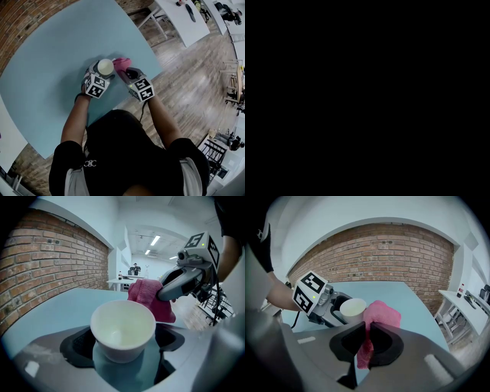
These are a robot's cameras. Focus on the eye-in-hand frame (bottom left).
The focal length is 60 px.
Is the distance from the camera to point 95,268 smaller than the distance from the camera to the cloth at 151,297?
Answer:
No.
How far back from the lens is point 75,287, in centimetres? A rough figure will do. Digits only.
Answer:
49
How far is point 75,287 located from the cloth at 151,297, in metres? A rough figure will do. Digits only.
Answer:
0.68
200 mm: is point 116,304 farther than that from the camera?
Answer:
No.
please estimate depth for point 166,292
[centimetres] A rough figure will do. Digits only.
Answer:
9
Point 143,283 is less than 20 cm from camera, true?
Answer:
Yes.
